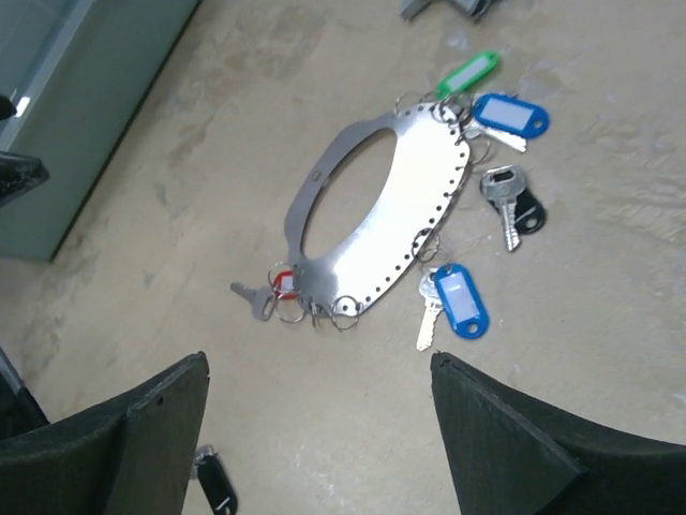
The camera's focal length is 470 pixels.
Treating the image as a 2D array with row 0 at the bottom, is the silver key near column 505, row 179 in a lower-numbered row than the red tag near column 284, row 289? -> no
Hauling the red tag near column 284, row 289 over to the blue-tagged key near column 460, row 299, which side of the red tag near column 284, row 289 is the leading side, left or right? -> right
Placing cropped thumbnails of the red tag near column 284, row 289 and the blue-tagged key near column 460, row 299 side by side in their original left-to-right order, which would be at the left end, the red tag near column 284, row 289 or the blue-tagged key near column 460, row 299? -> the red tag
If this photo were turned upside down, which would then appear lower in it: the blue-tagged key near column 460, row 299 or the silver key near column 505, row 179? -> the silver key
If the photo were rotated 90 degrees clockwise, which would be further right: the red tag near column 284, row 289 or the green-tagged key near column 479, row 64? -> the green-tagged key
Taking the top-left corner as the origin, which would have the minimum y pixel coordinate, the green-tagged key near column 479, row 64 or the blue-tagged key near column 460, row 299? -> the green-tagged key
